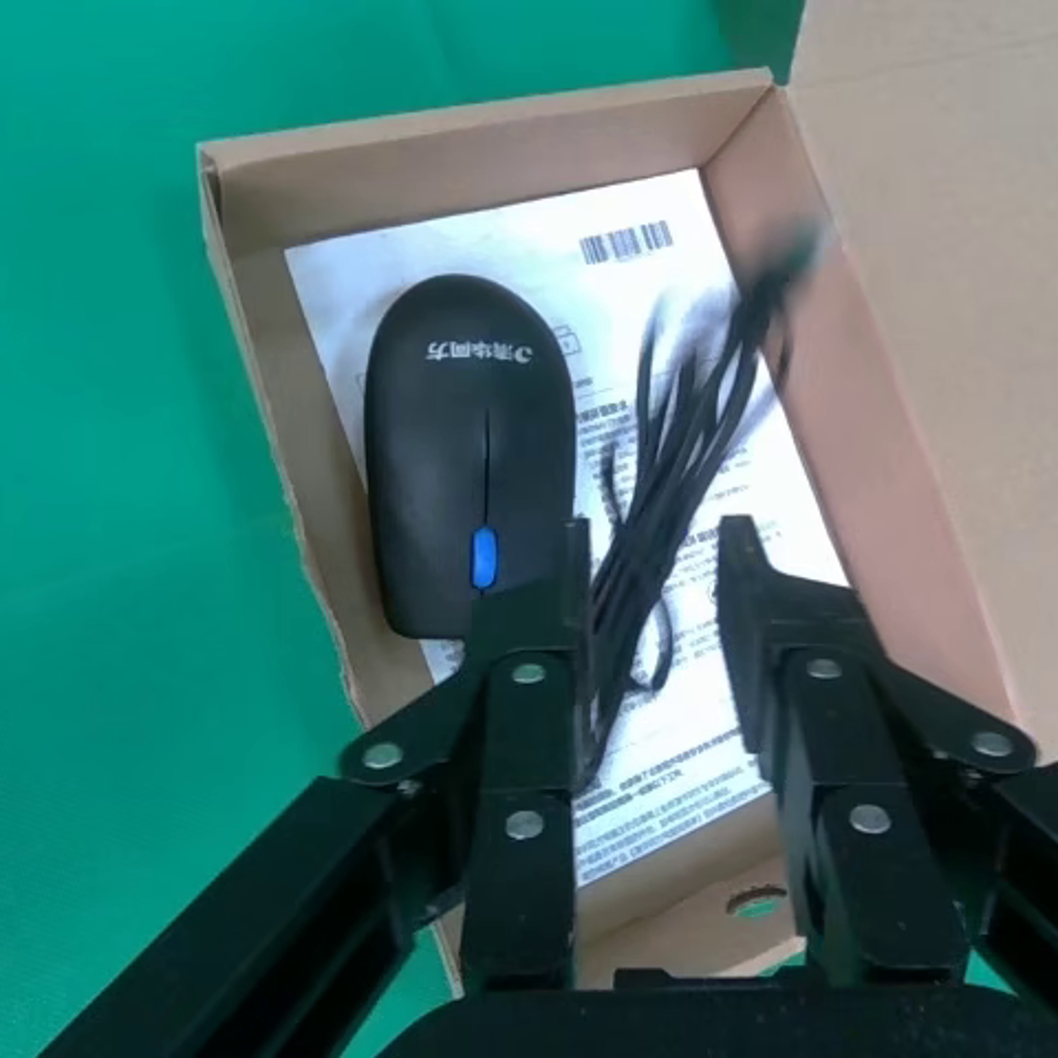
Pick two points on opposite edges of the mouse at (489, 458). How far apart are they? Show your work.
True size ≈ 5.9 cm
Edge pixels: (366, 458), (576, 458)
Apparent size = 576 − 366 = 210 px
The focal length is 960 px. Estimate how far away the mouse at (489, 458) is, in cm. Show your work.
Depth = focal length × true size / apparent size = 960 × 5.9 / 210 = 27.0 cm
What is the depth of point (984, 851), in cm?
9.4
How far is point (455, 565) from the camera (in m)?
0.265
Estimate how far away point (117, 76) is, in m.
0.281
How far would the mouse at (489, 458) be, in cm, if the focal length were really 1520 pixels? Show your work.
Depth = focal length × true size / apparent size = 1520 × 5.9 / 210 = 42.7 cm
